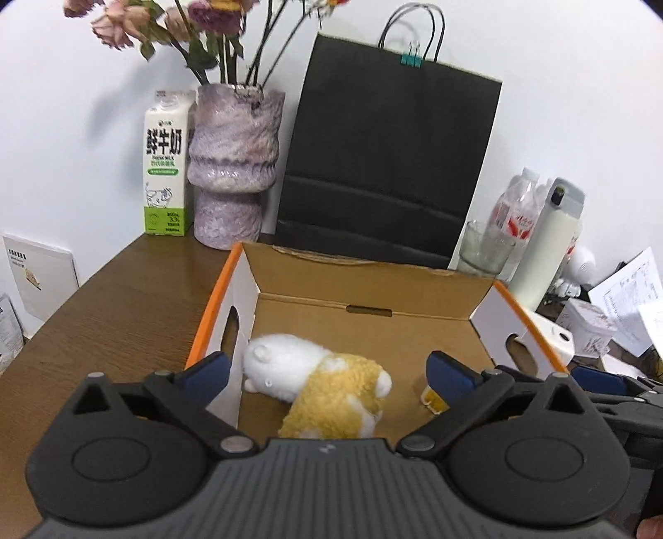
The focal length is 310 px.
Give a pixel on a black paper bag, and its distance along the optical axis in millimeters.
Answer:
(385,166), 386 millimeters

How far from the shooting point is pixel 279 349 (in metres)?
0.229

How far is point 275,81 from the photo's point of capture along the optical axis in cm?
41.9

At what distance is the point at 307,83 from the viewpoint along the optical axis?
33.8 cm

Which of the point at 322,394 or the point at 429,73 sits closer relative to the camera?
the point at 322,394

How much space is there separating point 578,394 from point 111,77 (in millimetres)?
750

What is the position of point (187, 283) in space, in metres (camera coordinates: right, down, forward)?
(-0.181, 0.008, 0.368)

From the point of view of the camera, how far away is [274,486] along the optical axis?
1.82 inches

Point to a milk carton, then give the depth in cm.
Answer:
[163, 166], 40.0 cm

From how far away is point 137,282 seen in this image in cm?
34.5

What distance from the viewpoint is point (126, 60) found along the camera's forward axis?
0.388 m

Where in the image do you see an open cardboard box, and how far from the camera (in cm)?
[373, 286], 36.8 cm

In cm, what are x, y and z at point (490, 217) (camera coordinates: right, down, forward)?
(30.2, -11.2, 51.4)

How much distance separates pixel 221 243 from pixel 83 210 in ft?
1.471

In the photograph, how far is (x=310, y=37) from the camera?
38.1cm

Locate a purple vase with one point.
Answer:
(232, 166)

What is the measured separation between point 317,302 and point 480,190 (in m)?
0.361

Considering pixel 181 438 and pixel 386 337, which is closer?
pixel 181 438

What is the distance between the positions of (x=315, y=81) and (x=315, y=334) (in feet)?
1.022

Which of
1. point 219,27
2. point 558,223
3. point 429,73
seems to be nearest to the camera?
point 219,27

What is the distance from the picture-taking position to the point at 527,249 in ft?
1.360
